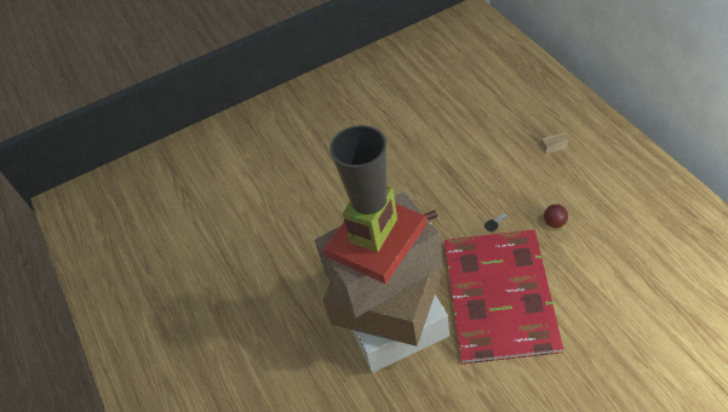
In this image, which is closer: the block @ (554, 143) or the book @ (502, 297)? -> the book
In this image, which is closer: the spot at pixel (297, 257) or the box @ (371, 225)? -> the box @ (371, 225)
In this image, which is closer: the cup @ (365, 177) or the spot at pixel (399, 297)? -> the cup @ (365, 177)
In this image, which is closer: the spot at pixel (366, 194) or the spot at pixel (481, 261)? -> the spot at pixel (366, 194)
